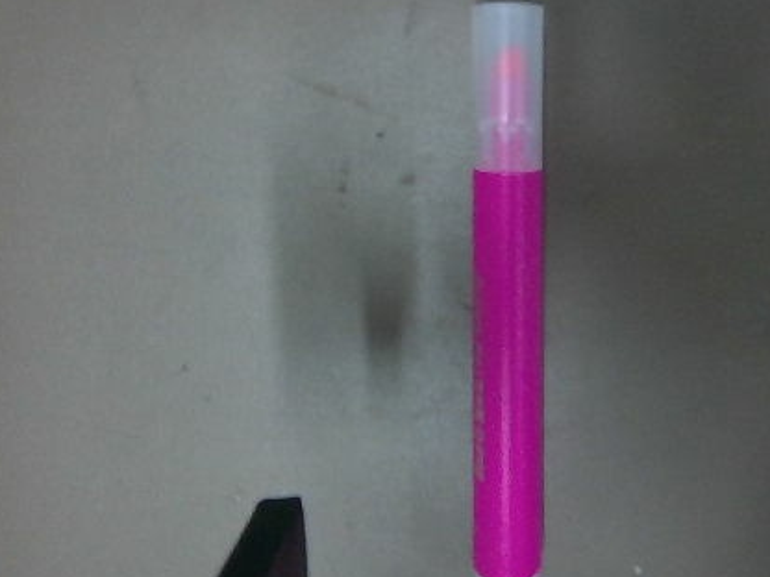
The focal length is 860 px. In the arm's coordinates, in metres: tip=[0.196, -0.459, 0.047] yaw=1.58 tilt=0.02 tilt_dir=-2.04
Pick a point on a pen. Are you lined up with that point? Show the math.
Pen: at (509, 350)
Spot straight below the gripper: (554, 436)
Gap right in the image ≈ -0.009 m
Gap up in the image ≈ 0.025 m
Image right, in the arm's axes = (cos(yaw), sin(yaw)) = (cos(1.58), sin(1.58)) = (-0.009, 1.000)
Image up, in the arm's axes = (-sin(yaw), cos(yaw)) = (-1.000, -0.009)
Move = gap right × image right + gap up × image up = -0.009 × (-0.009, 1.000) + 0.025 × (-1.000, -0.009) = (-0.025, -0.009) m
Target = tip + move = (0.196, -0.459) + (-0.025, -0.009) = (0.171, -0.468) m
Length of the move = √((-0.025)² + (-0.009)²) = 0.027 m
Lined up (within 0.02 m)? 0.027 ≥ 0.02, so no
